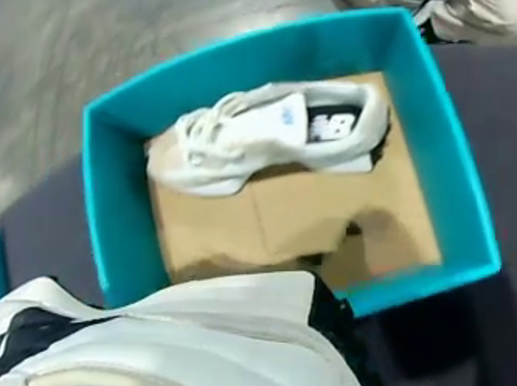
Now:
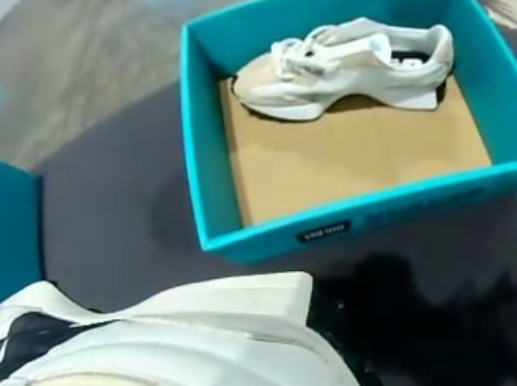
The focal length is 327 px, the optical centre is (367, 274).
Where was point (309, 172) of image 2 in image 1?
[232, 253]
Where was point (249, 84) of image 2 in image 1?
[158, 167]
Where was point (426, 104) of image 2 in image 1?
[359, 167]
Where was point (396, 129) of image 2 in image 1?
[326, 197]
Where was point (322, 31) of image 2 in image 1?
[230, 100]
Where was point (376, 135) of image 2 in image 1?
[301, 207]
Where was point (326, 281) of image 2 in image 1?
hidden
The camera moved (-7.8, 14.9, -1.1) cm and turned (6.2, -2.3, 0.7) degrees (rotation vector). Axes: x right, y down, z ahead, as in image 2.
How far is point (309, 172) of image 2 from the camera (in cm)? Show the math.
In image 1: (232, 253)
Lens distortion: too large to triangulate
Depth: about 40.3 cm
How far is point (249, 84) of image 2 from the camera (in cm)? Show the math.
In image 1: (158, 167)
Lens distortion: too large to triangulate
Depth: about 33.8 cm
